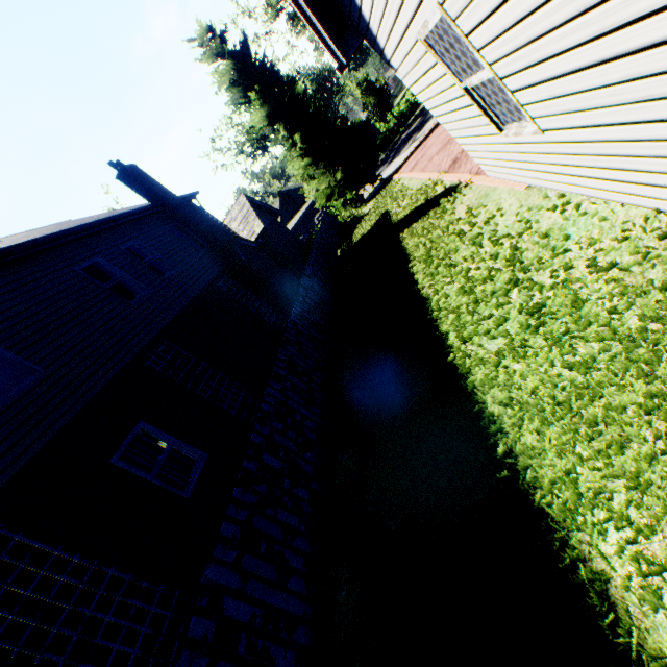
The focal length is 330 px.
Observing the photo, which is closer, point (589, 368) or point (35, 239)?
point (589, 368)

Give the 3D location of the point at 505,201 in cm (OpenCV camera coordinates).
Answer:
(273, -209, 529)

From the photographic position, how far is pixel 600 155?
2.94 metres

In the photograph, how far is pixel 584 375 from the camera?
2.55 metres

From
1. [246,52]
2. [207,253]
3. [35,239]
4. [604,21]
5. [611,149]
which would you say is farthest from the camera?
[246,52]

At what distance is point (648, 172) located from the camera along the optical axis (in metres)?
2.62

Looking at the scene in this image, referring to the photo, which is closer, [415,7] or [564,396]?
[564,396]

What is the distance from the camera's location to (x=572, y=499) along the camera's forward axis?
2.03 m

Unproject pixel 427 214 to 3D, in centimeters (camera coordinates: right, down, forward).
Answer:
(234, -296, 828)

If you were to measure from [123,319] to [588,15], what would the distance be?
9511 mm

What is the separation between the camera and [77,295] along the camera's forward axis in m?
8.02

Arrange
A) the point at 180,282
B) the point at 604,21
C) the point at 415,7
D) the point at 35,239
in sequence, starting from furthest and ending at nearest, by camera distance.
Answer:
the point at 180,282
the point at 35,239
the point at 415,7
the point at 604,21

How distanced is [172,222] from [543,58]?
13913 mm

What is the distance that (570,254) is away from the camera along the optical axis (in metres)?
3.50

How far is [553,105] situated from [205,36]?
991 inches

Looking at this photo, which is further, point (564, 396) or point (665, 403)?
point (564, 396)

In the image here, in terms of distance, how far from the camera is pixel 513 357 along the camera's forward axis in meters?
3.11

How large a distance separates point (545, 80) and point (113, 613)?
7917 millimetres

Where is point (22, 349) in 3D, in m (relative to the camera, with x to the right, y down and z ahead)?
(-5.91, 0.31, 6.33)

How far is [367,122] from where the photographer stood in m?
21.5

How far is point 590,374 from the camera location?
8.27 ft

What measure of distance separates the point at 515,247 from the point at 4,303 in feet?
30.4

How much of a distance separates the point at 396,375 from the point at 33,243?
347 inches
